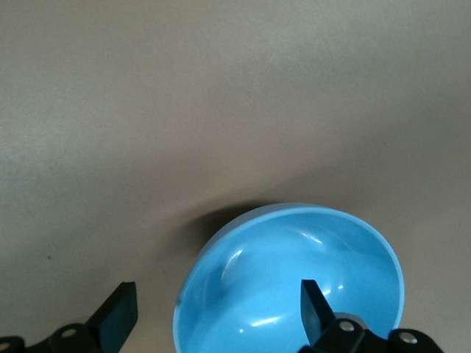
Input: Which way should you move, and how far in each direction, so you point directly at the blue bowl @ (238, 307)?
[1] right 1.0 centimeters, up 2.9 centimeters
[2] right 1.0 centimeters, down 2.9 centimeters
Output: 2
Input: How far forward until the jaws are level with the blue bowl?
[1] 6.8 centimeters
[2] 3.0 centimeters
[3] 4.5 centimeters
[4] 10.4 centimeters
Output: 2
